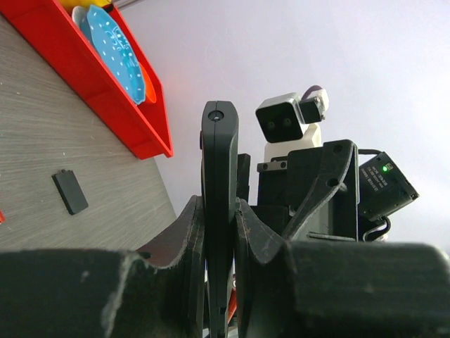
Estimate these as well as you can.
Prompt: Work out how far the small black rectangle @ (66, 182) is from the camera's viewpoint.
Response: ~35.8 centimeters

